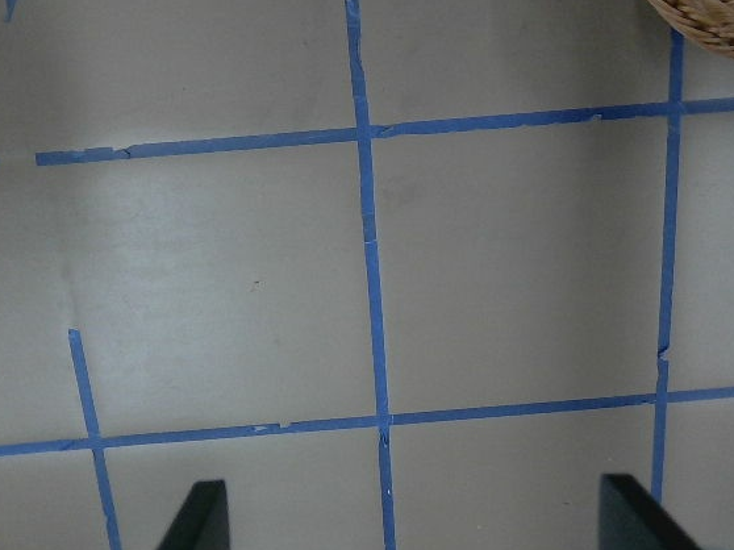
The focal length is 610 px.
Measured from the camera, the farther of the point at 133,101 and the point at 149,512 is the point at 149,512.
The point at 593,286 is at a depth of 50 cm.
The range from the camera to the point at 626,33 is 45 cm.
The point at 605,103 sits 46 cm from the camera.
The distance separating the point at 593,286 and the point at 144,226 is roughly 36 cm.
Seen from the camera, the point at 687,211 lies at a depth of 48 cm.
